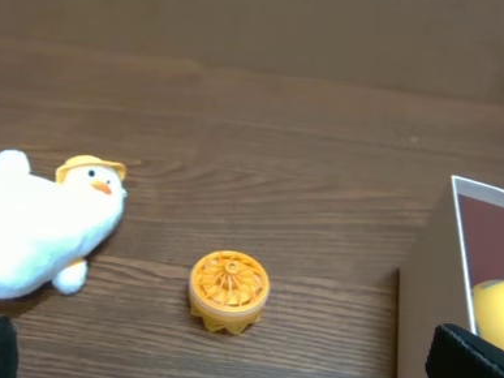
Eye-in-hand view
Relative to my fingers, the white plush duck is on my left.
Ignoring sideways offset, the round yellow lattice toy at (228, 279) is ahead of the fingertips along the gripper's axis by 15 centimeters.
From the lens, the white plush duck is about 24 centimeters away.
